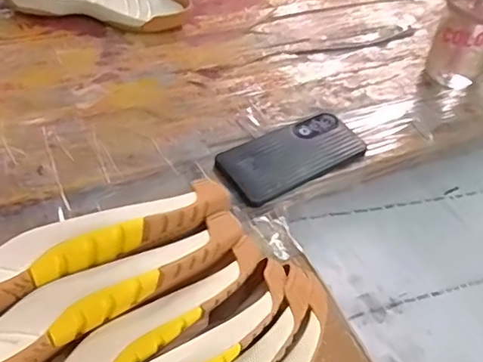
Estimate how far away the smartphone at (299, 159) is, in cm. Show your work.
Edges: (229, 185), (347, 127)
True size across the view ≈ 14.8 cm
Apparent size = sqrt((347 - 229)^2 + (185 - 127)^2) = 131 px
Focal length ≈ 510 px
Distance = focal length * true size / apparent size = 510 * 14.8 / 131 = 57.6 cm
